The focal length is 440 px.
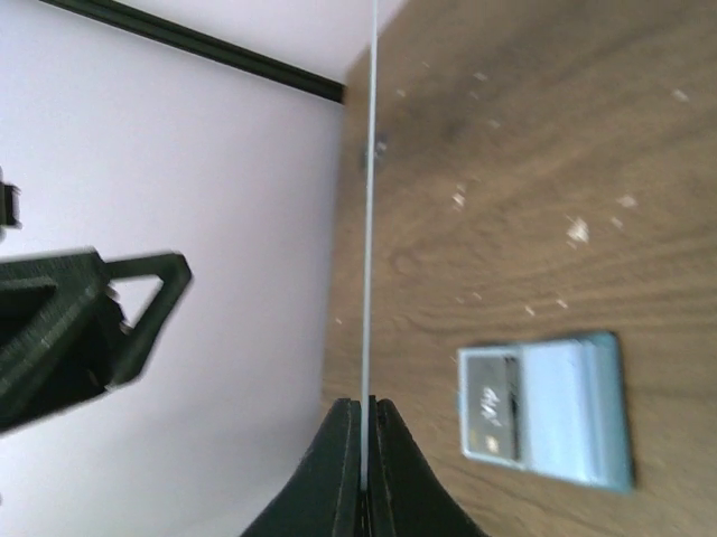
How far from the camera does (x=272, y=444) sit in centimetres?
76.3

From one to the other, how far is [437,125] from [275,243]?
0.392 m

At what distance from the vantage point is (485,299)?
0.430 m

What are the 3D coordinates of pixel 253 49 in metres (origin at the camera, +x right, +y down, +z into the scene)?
(-0.196, -0.418, 0.829)

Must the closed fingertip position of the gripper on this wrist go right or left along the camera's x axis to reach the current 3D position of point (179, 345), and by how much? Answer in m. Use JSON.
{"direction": "left", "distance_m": 0.293}

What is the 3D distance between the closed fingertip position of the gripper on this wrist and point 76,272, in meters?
0.122

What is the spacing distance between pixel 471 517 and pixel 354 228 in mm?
452

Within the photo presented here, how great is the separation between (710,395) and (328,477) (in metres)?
0.288

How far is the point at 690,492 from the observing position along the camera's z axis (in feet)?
0.837

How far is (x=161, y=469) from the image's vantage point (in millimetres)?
681

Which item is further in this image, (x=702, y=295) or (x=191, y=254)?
(x=191, y=254)

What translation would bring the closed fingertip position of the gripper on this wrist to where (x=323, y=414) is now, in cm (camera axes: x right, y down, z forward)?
(-5.7, 21.2, 63.9)

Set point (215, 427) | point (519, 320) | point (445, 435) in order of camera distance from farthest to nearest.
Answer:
point (215, 427) → point (445, 435) → point (519, 320)

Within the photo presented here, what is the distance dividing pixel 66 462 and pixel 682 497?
73.0 cm

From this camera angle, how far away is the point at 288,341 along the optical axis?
801 mm

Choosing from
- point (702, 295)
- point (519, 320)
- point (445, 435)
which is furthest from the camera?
point (445, 435)

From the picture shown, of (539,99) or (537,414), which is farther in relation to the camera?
(539,99)

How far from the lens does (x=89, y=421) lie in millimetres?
646

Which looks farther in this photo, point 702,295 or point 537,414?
point 537,414

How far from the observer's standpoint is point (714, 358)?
0.254 meters

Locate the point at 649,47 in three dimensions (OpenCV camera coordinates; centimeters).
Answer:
(21.5, -16.2, 31.7)

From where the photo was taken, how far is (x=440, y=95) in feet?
1.814

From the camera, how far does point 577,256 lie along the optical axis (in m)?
0.345

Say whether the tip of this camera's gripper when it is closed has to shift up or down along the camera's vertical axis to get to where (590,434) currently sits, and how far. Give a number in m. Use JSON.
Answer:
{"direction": "down", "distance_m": 0.079}

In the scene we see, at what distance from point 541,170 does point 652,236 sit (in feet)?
0.397

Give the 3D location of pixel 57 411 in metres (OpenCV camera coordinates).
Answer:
(-0.133, 0.064, 0.193)

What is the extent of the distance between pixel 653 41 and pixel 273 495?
79.5 cm
